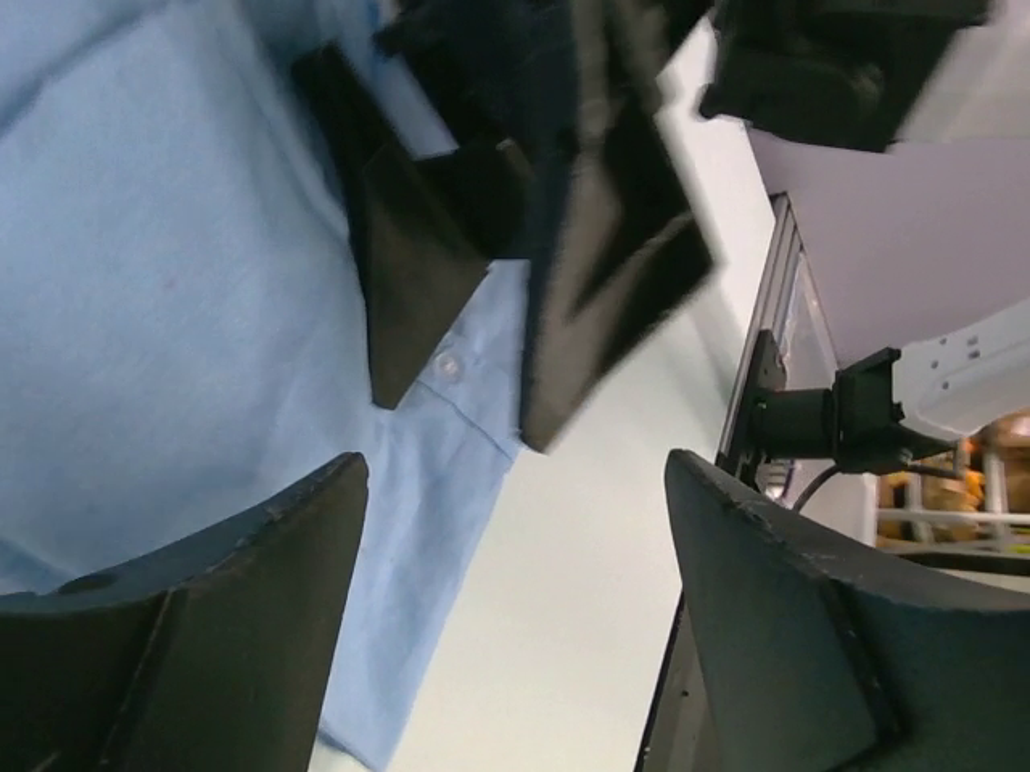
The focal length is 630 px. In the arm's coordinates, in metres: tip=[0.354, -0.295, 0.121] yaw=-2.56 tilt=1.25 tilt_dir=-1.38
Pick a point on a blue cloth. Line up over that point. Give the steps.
Blue cloth: at (184, 370)
Spot straight below the gripper: (300, 475)
Gap right in the picture: about -0.043 m
Gap up in the picture: about 0.028 m
Picture right, in the arm's axes = (cos(yaw), sin(yaw)) = (cos(-2.56), sin(-2.56)) = (-0.836, -0.549)
Picture up, in the arm's axes = (-sin(yaw), cos(yaw)) = (0.549, -0.836)
Move = gap right * picture right + gap up * picture up = -0.043 * (-0.836, -0.549) + 0.028 * (0.549, -0.836) = (0.051, 0.000) m
Target = tip + move = (0.354, -0.295) + (0.051, 0.000) = (0.405, -0.295) m
Distance to move = sqrt(0.051^2 + 0.000^2) = 0.051 m
Already lined up (within 0.02 m)? 0.051 >= 0.02, so no
